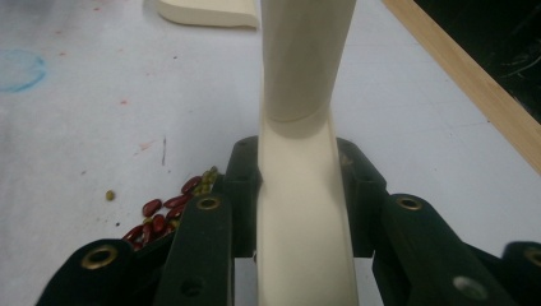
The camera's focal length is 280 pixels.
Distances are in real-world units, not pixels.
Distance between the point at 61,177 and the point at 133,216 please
It comes to 4.9 centimeters.

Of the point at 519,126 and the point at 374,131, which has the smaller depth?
That's the point at 374,131.

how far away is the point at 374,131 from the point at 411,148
That's roughly 3.2 centimeters.

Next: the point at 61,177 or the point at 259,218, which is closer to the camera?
That would be the point at 259,218.

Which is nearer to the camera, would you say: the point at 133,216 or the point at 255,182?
Pretty sure it's the point at 255,182.

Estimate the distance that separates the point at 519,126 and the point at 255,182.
I get 32.8 centimeters.

